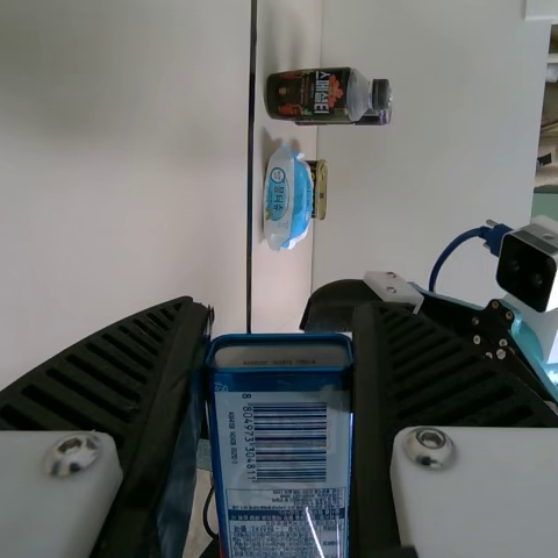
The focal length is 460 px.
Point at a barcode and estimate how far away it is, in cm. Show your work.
Pixel: (291, 429)
Edges: (255, 443), (326, 442)
Span in pixels = √((326 − 255)² + (443 − 442)²) = 71 px
True span ≈ 1.8 cm
Distance = focal length × true span ÷ span in pixels = 460 × 1.8 ÷ 71 = 11.7 cm
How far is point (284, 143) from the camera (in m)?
0.707
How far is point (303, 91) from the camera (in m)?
0.607
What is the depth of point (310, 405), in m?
0.111
